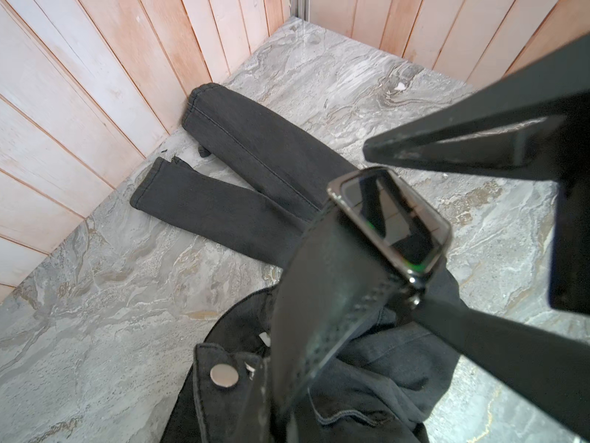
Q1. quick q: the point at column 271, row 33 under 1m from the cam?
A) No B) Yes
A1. B) Yes

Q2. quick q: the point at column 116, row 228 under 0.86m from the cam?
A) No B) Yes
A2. B) Yes

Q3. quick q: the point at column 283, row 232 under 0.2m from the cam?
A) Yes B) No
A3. B) No

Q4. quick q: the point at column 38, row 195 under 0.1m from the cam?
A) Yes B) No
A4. B) No

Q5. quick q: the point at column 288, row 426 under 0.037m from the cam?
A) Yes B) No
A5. B) No

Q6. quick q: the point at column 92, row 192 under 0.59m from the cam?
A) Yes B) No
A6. A) Yes

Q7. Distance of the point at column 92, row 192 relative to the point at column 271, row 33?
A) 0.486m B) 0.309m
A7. A) 0.486m

